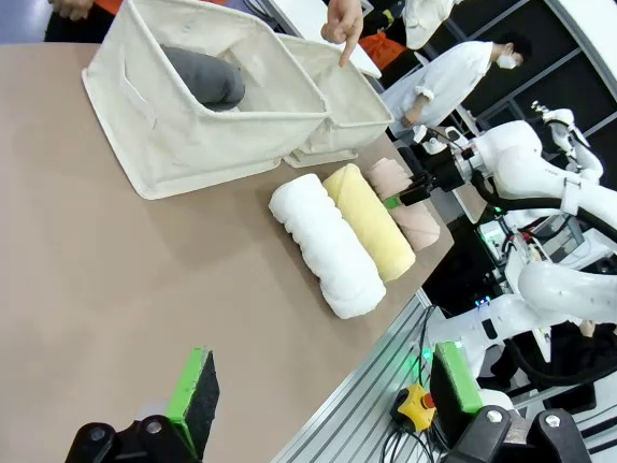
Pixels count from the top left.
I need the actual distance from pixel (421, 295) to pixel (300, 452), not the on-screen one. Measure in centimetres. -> Straight line: 66.9 centimetres.
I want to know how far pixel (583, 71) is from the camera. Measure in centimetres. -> I'd say 281.9 centimetres.
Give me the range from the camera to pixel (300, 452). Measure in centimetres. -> About 54.8 centimetres.
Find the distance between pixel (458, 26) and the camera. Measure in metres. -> 3.381 metres from the camera.
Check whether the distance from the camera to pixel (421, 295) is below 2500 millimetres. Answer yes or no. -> yes
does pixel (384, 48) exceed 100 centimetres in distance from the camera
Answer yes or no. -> yes
